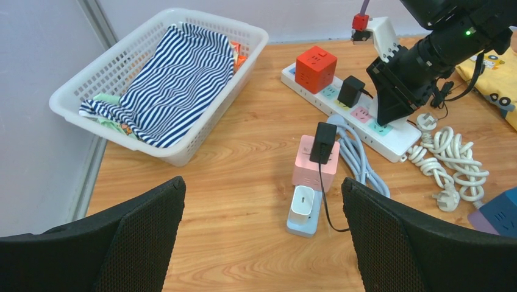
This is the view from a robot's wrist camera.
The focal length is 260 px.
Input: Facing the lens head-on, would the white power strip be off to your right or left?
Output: left
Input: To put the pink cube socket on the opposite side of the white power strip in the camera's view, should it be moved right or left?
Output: right
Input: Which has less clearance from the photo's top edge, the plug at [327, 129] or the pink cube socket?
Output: the plug
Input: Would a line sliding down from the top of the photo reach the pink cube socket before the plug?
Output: no
